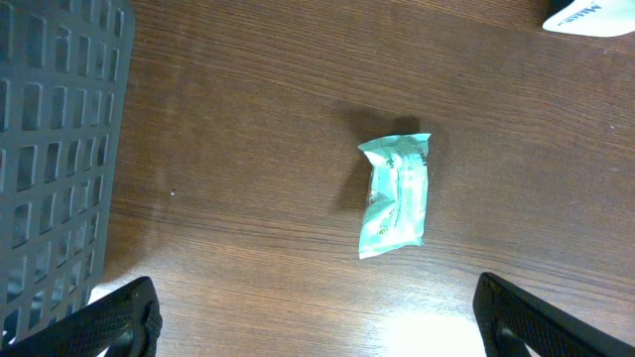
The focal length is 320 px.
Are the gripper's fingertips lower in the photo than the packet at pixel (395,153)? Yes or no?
Yes.

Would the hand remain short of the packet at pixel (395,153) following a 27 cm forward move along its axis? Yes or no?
No

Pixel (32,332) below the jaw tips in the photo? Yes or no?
Yes.

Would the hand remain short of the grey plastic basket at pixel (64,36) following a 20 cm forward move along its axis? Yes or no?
No

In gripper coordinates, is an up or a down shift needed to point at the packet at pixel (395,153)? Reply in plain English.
Shift down.

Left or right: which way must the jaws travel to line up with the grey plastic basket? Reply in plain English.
I'd say left.

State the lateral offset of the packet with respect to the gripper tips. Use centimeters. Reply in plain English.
7.1 cm right or so.

